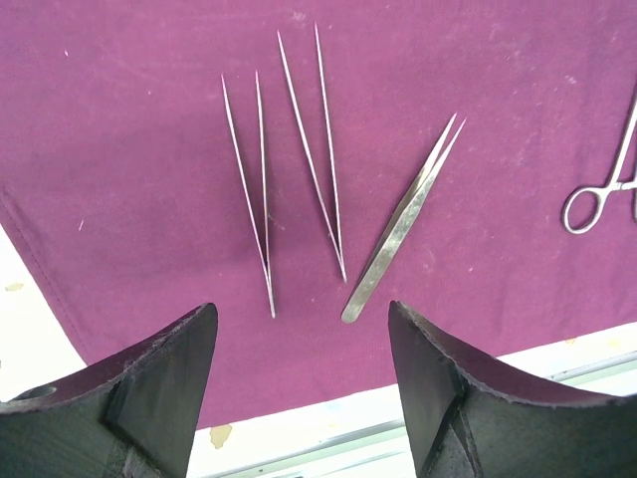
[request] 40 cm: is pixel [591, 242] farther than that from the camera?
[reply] no
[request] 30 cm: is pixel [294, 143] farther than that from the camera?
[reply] no
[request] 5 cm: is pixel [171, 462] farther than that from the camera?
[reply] yes
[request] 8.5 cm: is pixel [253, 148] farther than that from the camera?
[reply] yes
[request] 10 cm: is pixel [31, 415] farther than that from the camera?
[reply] no
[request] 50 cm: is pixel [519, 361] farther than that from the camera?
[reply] no
